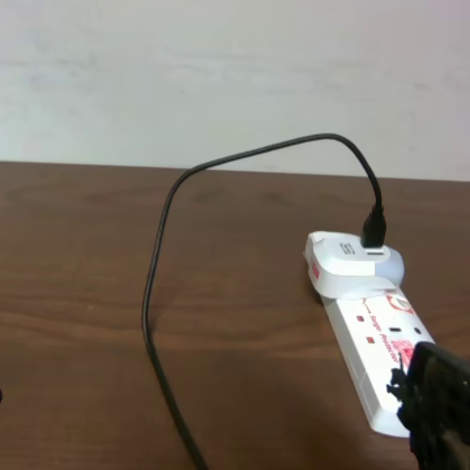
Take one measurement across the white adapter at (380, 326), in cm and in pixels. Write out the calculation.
Real size ~ 6.6 cm
Endpoints: (339, 343), (415, 312)
Apparent size = sqrt((415 - 339)**2 + (343 - 312)**2) = 82 px
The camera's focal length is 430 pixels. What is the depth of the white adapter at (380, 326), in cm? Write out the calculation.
Depth = focal length * real size / apparent size = 430 * 6.6 / 82 = 34.6 cm
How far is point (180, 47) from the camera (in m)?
0.543
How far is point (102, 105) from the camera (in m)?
0.581
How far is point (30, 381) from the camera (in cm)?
29.3
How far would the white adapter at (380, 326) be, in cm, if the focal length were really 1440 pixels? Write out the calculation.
Depth = focal length * real size / apparent size = 1440 * 6.6 / 82 = 115.9 cm
